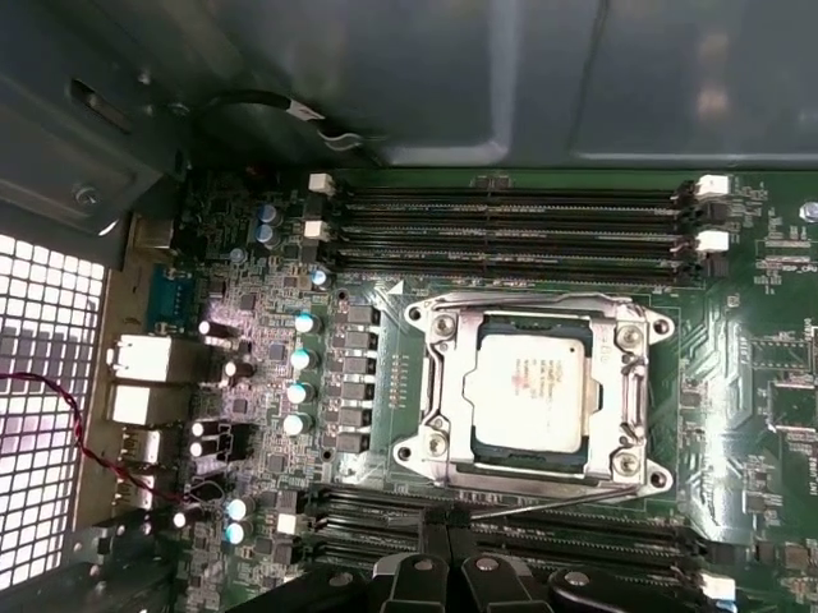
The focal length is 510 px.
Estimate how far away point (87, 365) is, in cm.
18.8
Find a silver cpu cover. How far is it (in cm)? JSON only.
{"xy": [546, 383], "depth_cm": 18.7}
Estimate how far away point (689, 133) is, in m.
0.174
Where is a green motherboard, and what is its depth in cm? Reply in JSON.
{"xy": [731, 386], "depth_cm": 18.3}
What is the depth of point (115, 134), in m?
0.160
